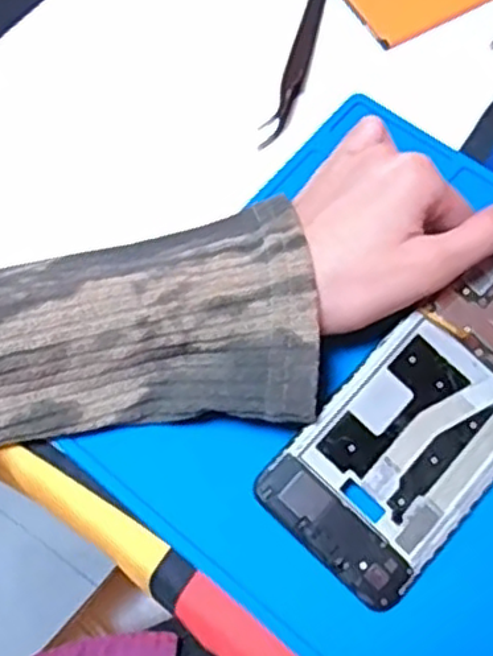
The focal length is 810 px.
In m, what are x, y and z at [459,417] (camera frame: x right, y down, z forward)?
(0.089, 0.037, 0.336)

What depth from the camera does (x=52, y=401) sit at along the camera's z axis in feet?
1.11

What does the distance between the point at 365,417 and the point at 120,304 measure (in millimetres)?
109

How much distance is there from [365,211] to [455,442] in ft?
0.34

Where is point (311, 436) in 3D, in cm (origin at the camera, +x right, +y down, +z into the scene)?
(2.6, 4.3, 32.5)

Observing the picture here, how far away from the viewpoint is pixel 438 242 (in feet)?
1.07

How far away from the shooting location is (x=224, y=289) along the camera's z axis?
320mm

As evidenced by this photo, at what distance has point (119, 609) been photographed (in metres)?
0.63

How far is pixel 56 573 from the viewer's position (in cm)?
115.7

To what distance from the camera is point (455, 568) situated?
332mm

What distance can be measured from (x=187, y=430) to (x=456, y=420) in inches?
4.50

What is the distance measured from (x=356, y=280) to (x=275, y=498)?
0.301ft

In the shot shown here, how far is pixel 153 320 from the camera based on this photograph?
32.0 cm

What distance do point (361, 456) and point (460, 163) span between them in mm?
161

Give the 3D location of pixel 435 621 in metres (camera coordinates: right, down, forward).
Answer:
(0.076, 0.117, 0.323)

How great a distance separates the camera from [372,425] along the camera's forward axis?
330 millimetres

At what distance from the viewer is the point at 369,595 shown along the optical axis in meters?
0.31

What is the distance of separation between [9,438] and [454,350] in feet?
0.62
